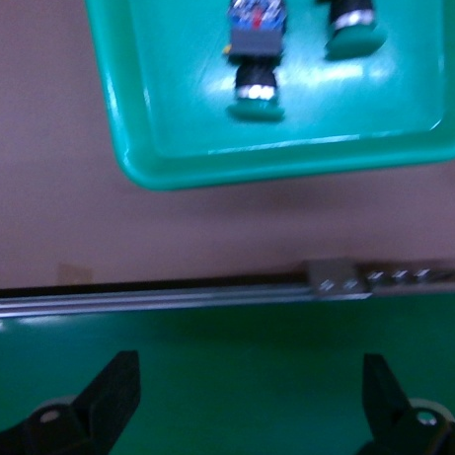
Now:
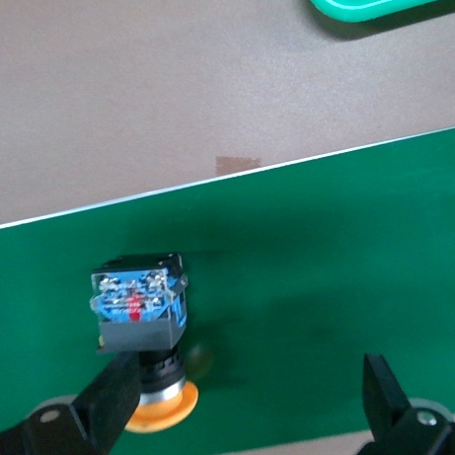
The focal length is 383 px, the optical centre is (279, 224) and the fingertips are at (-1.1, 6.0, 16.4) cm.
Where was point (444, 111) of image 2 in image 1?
[248, 256]
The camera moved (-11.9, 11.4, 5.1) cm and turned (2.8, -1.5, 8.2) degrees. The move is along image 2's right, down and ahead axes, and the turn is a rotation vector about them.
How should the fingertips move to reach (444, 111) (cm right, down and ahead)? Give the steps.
Same point in image 1: (248, 256)
Lens distortion: small
With the camera's turn undone = (248, 256) rotated by (-2.8, 1.5, -8.2) degrees = (264, 278)
Disparity in x = 264 - 444 = -180 px
Pixels from centre = 264 - 279 = -15 px
Depth = (focal length × move right - pixels from centre × move ahead) / disparity = (383 × (-11.9) - (-15) × 5.1) / (-180) = (-4557.7 - (-76.5)) / (-180) = -4481.2 / (-180) = 24.9 cm
Right of the camera ≈ 10.8 cm
Down from the camera ≈ -7.5 cm
From the fingertips = (right, down, depth) - fingertips = (10.8, -7.5, 24.9) - (-1.1, 6.0, 16.4) = (11.9, -13.5, 8.5) cm
Between the fingers? no
